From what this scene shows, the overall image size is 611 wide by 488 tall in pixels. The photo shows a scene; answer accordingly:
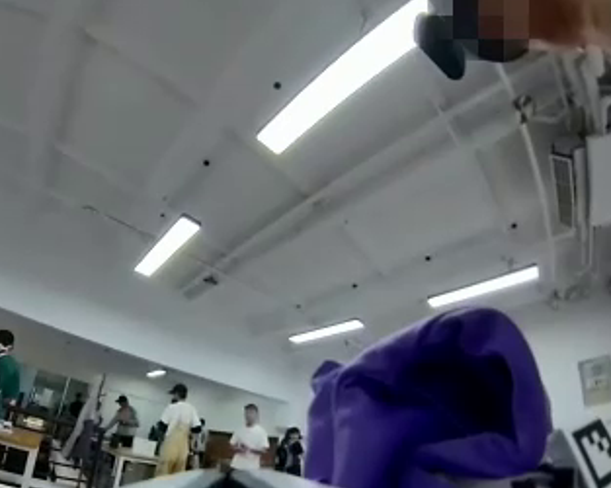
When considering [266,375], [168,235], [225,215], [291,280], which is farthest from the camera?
[266,375]

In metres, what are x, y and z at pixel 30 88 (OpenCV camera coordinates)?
(-2.405, -1.705, 2.005)

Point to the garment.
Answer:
(438, 408)

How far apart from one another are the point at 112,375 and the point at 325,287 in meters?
4.286

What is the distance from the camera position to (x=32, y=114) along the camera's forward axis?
218.9 cm

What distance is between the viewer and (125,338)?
3426mm

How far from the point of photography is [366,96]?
97.49 inches

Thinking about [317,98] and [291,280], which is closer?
[317,98]

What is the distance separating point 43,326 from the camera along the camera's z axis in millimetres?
2719

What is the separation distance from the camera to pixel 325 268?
13.097 ft

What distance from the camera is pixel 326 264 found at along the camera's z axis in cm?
394.1

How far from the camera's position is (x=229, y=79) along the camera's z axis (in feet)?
7.677

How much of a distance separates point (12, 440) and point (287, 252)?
3612 mm

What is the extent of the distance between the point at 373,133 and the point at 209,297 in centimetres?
339.2

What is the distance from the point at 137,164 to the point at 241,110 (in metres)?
1.279

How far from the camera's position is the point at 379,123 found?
264.5cm

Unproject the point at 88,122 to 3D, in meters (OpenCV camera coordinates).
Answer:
(-2.000, -1.347, 2.418)

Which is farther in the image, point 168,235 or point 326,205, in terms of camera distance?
point 326,205
